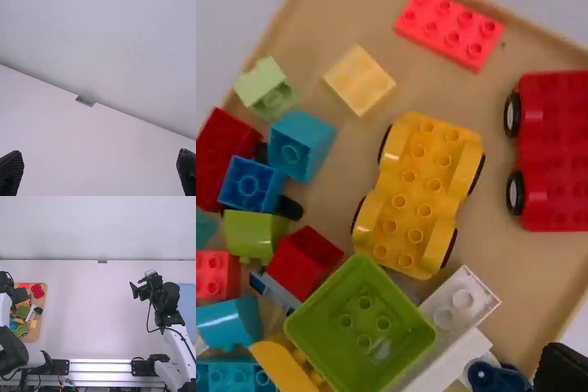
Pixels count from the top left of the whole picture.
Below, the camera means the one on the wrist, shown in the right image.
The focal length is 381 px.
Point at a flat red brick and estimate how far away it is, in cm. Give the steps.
Position in the image: (450, 30)
Edge pixels: (406, 8), (493, 50)
Size in the image = sqrt((493 - 406)^2 + (50 - 8)^2) = 97 px
Actual size: about 6.3 cm
Depth = focal length * actual size / size in the image = 381 * 6.3 / 97 = 24.7 cm
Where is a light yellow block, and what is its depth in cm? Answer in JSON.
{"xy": [359, 80], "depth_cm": 24.1}
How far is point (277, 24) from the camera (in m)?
0.273
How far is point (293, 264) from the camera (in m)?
0.230
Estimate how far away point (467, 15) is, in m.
0.243
